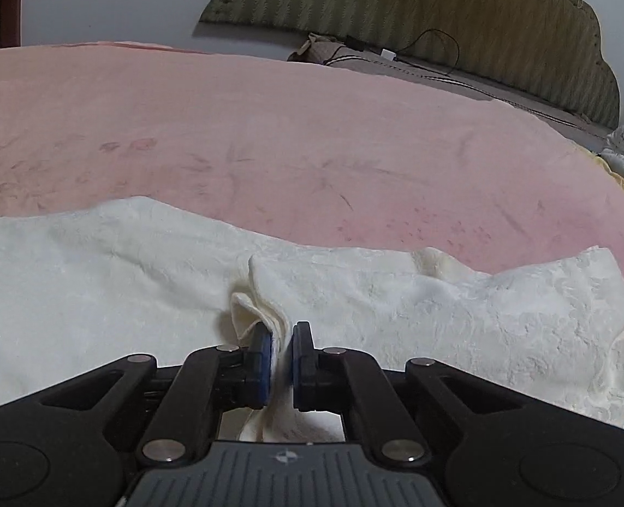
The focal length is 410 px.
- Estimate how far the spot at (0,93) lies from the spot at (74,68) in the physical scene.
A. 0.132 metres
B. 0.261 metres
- A
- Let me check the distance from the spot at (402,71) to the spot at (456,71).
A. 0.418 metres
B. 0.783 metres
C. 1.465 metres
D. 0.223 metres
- A
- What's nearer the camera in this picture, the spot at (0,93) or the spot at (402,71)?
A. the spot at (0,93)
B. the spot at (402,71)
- A
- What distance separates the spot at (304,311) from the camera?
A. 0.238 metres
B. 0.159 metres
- B
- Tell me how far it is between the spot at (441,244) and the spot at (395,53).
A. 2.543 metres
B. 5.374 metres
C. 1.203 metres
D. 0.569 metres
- C
